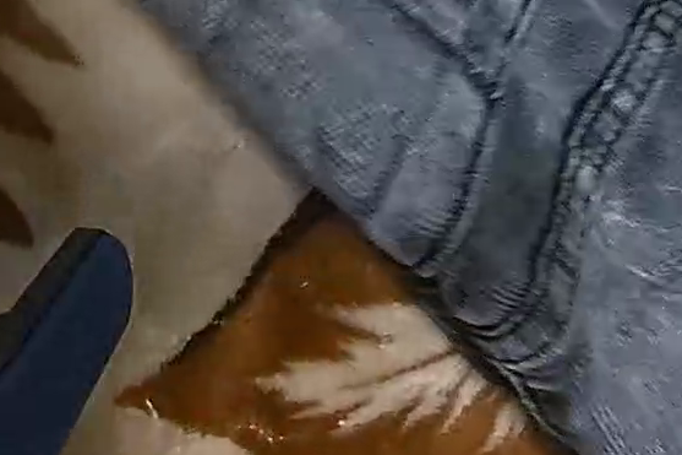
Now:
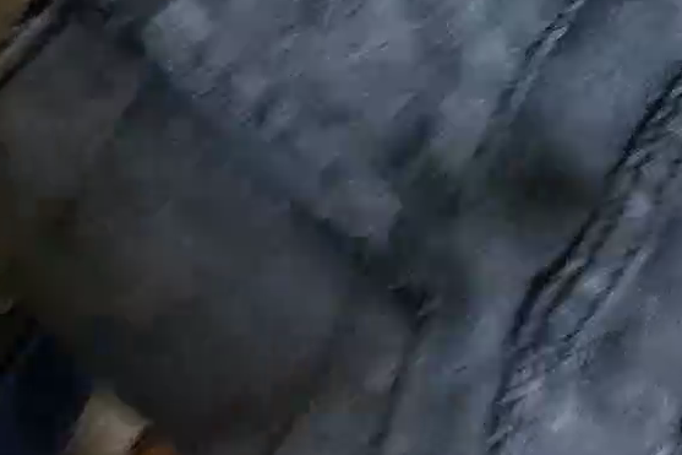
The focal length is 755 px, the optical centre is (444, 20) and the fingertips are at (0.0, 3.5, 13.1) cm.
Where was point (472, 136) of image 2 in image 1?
out of view
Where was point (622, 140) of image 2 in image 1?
[637, 2]
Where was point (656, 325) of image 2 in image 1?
[681, 130]
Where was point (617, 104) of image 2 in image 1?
out of view
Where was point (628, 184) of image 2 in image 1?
[644, 31]
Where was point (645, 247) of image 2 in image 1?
[663, 75]
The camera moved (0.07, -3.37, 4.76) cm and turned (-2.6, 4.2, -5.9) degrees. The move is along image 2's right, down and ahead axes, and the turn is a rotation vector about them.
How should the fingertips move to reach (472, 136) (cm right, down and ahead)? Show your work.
Same point in image 1: out of view, so can't triangulate
Depth by eye ≈ 12.8 cm
Right of the camera = (x − centre x) × depth ÷ focal length = (472 − 444) × 12.8 ÷ 755 = 0.5 cm
Down from the camera = (y − centre y) × depth ÷ focal length = (136 − 20) × 12.8 ÷ 755 = 2.0 cm
From the fingertips = (right, down, depth) − fingertips = (0.5, 2.0, 12.8) − (0.0, 3.5, 13.1) = (0.5, -1.5, -0.3) cm
Between the fingers? maybe
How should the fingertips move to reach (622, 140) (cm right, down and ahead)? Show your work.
Same point in image 1: (637, 2)
Lens distortion: small
With the camera's turn undone = (637, 2) rotated by (2.6, -4.2, 5.9) degrees = (582, -15)
Shift in y = -15 − 140 = -155 px
Pixels from centre = -15 − 20 = -35 px
Depth = (focal length × move down − pixels from centre × move ahead) ÷ shift = (755 × (-3.37) − (-35) × 4.76) ÷ (-155) = (-2544.35 − (-166.6)) ÷ (-155) = -2377.75 ÷ (-155) = 15.3 cm
Right of the camera = (x − centre x) × depth ÷ focal length = (622 − 444) × 15.3 ÷ 755 = 3.6 cm
Down from the camera = (y − centre y) × depth ÷ focal length = (140 − 20) × 15.3 ÷ 755 = 2.4 cm
From the fingertips = (right, down, depth) − fingertips = (3.6, 2.4, 15.3) − (0.0, 3.5, 13.1) = (3.6, -1.1, 2.2) cm
Between the fingers? no
